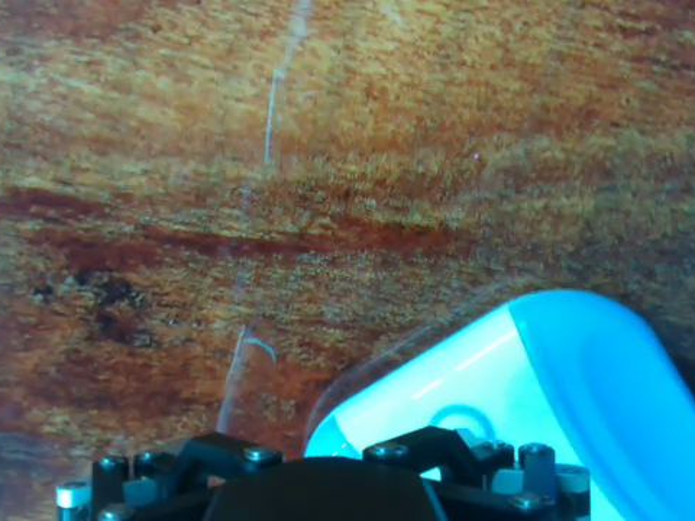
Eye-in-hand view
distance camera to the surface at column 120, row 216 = 11 inches
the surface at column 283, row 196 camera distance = 11 inches
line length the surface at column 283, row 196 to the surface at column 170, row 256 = 2 inches
